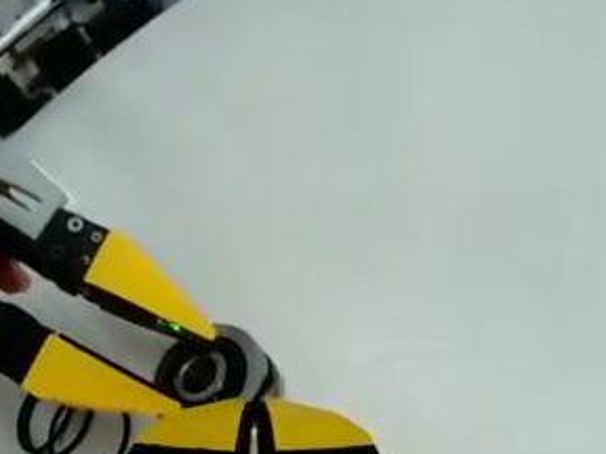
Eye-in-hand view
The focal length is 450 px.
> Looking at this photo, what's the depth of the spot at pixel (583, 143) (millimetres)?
I'd estimate 165 millimetres.
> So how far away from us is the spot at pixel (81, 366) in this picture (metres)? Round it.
It's roughly 0.12 metres from the lens.
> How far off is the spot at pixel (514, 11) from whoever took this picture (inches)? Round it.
Depth: 10 inches.
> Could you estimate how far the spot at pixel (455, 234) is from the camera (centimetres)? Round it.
I'd estimate 16 centimetres.
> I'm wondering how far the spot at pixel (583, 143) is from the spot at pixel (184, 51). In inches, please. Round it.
About 15 inches, straight-line.
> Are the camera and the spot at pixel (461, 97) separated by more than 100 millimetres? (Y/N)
Y
